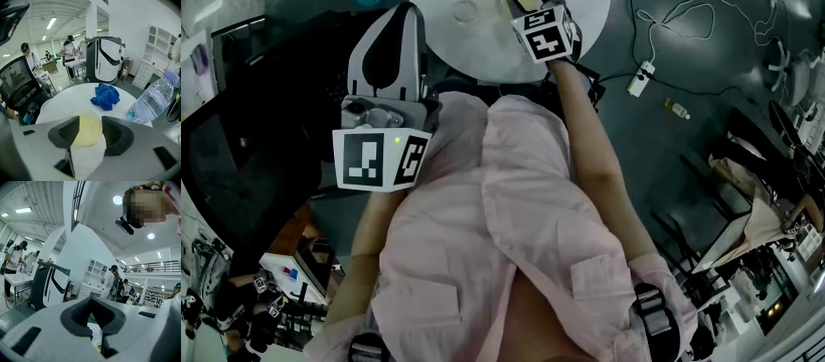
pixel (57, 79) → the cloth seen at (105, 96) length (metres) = 2.50
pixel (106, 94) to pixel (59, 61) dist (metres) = 3.71
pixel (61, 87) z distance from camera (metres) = 1.67
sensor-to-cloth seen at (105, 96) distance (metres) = 0.19
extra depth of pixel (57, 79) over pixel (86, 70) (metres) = 0.85
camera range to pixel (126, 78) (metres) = 1.56
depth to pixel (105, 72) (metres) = 0.95
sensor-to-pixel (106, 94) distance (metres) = 0.20
